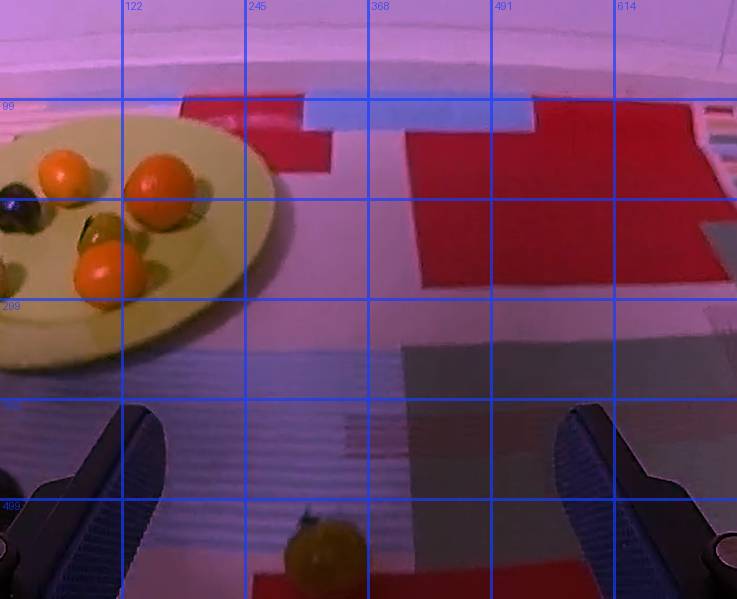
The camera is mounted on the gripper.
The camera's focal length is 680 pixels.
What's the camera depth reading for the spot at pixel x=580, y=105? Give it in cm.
44.4
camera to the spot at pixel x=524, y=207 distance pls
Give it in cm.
38.0
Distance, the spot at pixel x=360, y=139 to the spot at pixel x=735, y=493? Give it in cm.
30.5
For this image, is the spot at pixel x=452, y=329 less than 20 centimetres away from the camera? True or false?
False.
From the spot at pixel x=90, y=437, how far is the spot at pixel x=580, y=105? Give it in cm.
37.3
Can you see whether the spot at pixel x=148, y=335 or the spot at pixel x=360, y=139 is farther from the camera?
spot at pixel x=360, y=139
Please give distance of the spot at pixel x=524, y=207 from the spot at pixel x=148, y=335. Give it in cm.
22.0
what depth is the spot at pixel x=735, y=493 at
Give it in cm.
23.9
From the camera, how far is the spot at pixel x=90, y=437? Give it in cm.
25.7
